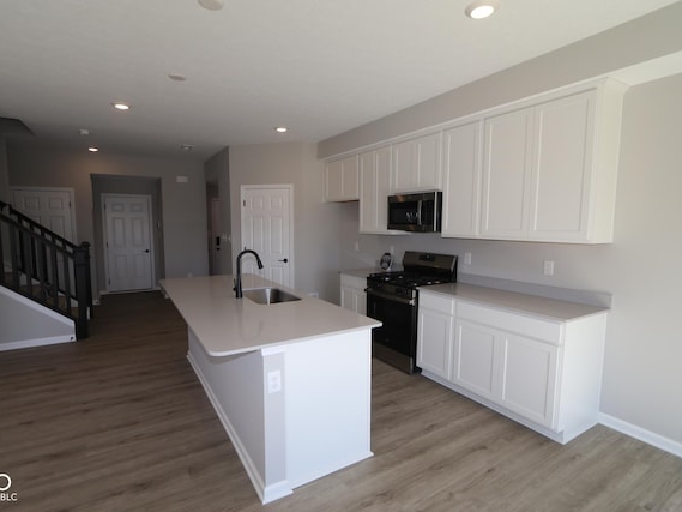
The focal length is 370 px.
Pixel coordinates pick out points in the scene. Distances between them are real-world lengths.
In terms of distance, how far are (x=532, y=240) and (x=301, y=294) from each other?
182cm

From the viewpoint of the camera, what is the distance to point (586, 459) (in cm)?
233

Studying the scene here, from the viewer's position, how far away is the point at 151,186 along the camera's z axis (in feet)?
24.7

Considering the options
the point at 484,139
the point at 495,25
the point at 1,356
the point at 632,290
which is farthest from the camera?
the point at 1,356

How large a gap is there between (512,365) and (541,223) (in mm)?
1043

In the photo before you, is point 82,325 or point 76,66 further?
point 82,325

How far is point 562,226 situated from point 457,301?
38.0 inches

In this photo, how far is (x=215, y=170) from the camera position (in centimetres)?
634

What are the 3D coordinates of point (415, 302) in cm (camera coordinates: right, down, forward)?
(69, 44, 342)

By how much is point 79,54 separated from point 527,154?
127 inches

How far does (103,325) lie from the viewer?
5197 mm

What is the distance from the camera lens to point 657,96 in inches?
92.8

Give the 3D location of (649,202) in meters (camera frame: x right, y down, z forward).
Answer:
(2.04, -0.36, 2.44)

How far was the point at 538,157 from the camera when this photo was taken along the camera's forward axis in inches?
104

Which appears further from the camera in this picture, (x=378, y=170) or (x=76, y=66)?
(x=378, y=170)

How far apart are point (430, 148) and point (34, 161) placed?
624 cm

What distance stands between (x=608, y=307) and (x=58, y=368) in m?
4.95

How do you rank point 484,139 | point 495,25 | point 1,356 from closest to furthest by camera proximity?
point 495,25, point 484,139, point 1,356

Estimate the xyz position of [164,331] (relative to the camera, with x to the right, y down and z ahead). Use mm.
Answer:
(-2393, 1025, 4948)

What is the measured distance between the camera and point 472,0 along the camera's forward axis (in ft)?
6.16

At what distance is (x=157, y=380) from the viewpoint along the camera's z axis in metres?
3.43

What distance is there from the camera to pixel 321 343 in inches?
82.6

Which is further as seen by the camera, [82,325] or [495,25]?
[82,325]
